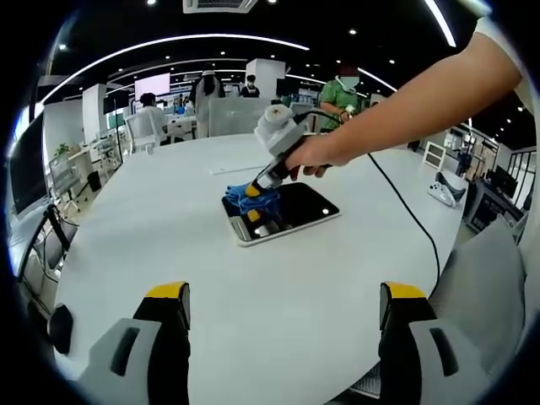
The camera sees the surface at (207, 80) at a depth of 1.811 m.
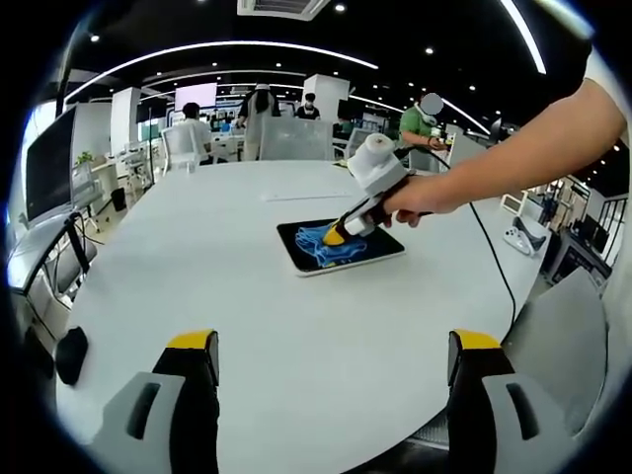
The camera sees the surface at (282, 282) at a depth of 0.311 m.
